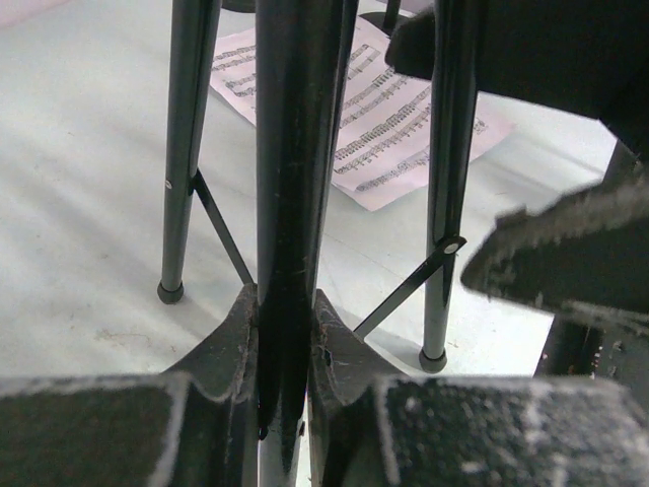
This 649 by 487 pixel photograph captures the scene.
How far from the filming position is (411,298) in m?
0.347

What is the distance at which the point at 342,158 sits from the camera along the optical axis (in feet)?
1.420

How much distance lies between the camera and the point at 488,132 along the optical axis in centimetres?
47.5

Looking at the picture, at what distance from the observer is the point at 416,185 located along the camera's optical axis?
16.56 inches

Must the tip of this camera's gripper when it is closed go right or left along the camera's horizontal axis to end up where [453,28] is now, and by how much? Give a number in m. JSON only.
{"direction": "right", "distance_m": 0.047}

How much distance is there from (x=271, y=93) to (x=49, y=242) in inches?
13.50

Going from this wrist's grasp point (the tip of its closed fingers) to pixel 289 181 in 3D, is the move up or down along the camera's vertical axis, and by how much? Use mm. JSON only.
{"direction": "up", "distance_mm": 30}

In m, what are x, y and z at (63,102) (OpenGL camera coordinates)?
(-0.280, 0.151, -0.447)

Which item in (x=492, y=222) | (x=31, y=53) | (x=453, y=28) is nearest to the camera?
(x=453, y=28)

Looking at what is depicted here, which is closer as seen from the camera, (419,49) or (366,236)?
(419,49)

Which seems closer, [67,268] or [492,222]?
[67,268]

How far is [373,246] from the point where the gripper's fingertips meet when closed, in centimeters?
23.2

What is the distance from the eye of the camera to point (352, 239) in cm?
37.6

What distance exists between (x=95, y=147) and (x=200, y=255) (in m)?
0.172

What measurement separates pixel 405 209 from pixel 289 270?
0.320 m

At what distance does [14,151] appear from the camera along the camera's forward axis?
396 mm

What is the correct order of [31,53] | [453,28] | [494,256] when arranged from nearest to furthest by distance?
1. [494,256]
2. [453,28]
3. [31,53]

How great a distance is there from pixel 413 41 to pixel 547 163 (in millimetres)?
393

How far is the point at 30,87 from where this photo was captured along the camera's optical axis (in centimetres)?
45.7

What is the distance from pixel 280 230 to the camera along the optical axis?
9.1cm

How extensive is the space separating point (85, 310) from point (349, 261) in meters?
0.206

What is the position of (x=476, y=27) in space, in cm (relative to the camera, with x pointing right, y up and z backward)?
(4.2, 6.0, -12.4)

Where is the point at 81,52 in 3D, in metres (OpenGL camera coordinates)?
(-0.294, 0.232, -0.506)

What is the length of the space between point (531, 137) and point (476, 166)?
0.090 meters

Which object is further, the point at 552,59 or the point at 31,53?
the point at 31,53

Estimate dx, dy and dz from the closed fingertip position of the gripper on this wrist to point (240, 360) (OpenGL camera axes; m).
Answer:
(-0.005, -0.005, 0.065)

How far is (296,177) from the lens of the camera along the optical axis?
8.4 centimetres
